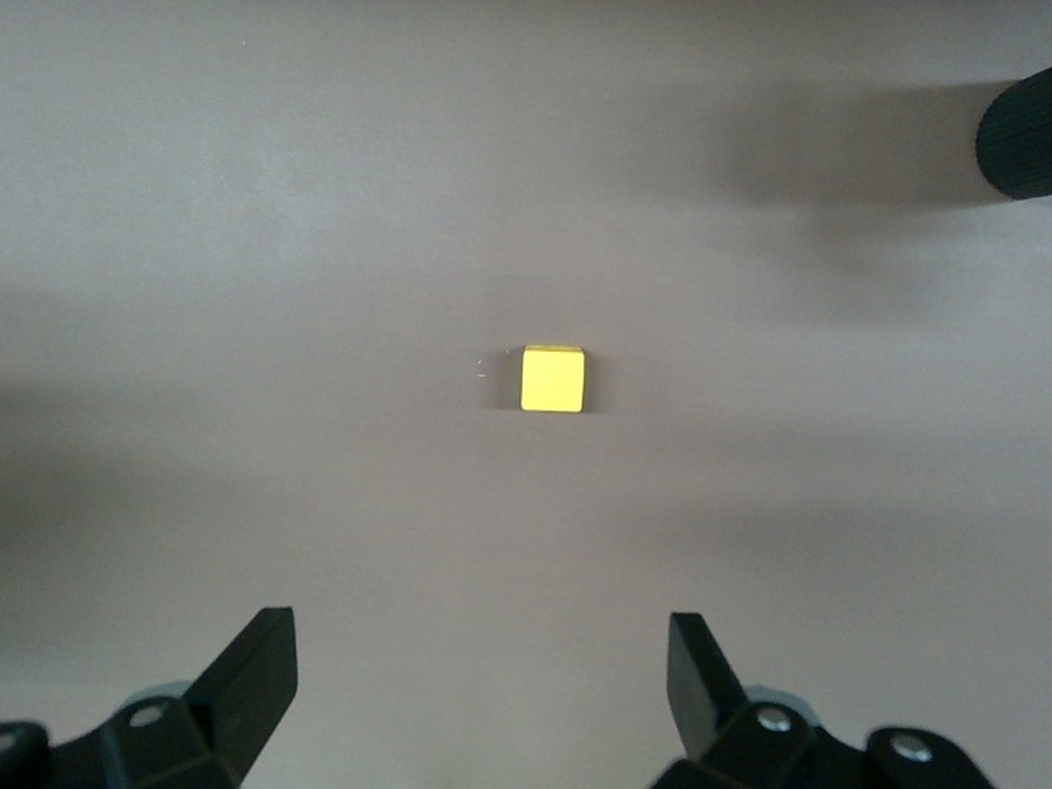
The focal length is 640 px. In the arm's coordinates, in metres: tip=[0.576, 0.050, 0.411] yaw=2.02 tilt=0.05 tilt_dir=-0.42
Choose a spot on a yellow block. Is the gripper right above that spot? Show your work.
Yellow block: pixel (553, 369)
Spot straight below the gripper: (528, 406)
Error right in the picture ≈ 0.020 m
Error up in the picture ≈ 0.030 m
Picture right, in the arm's axes = (cos(yaw), sin(yaw)) = (cos(2.02), sin(2.02)) = (-0.434, 0.901)
Picture up, in the arm's axes = (-sin(yaw), cos(yaw)) = (-0.901, -0.434)
Move = error right × picture right + error up × picture up = 0.020 × (-0.434, 0.901) + 0.030 × (-0.901, -0.434) = (-0.036, 0.005) m
New position = tip + move = (0.576, 0.050) + (-0.036, 0.005) = (0.540, 0.055) m
Length of the move = √((-0.036)² + 0.005²) = 0.036 m
Lined up (within 0.02 m)? 0.036 ≥ 0.02, so no
